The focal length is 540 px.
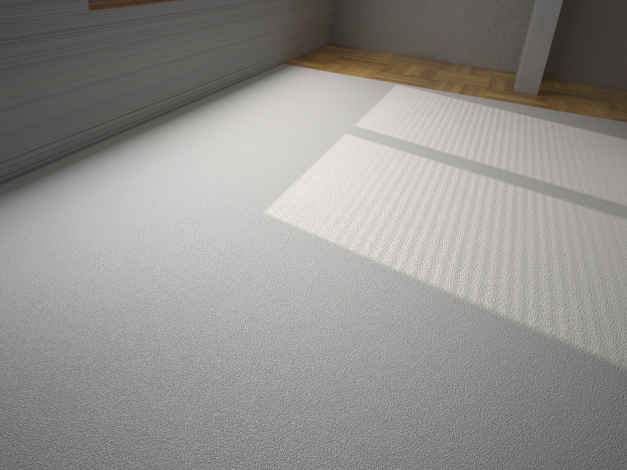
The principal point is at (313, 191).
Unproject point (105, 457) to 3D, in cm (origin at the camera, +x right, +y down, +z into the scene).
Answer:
(-46, 59, 119)

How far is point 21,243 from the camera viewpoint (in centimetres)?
193

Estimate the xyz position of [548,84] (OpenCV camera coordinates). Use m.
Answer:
(2.28, -1.04, 5.25)

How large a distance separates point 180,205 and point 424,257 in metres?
1.03

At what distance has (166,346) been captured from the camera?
1.53 m

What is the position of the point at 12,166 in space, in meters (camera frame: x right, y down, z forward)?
(-1.31, -0.11, 2.36)

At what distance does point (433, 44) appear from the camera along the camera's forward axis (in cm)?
582

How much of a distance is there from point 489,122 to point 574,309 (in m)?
2.22

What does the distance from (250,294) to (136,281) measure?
0.38 metres

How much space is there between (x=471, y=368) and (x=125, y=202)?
1.51 meters

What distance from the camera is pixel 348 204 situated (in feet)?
8.07

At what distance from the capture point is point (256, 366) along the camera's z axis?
149 centimetres

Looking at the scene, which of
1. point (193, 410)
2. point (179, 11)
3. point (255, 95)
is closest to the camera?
point (193, 410)

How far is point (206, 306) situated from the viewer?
170 cm

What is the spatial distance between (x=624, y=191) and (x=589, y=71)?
298 centimetres

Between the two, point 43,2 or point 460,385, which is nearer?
point 460,385

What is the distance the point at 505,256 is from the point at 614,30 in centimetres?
414

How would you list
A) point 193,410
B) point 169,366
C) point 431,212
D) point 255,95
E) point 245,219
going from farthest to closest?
point 255,95 > point 431,212 > point 245,219 > point 169,366 > point 193,410

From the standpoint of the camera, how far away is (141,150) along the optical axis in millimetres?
2815

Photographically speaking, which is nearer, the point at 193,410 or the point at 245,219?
the point at 193,410

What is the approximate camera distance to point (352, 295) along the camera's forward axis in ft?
5.98

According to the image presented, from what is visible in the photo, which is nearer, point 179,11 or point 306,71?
point 179,11

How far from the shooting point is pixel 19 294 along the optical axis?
5.50 ft
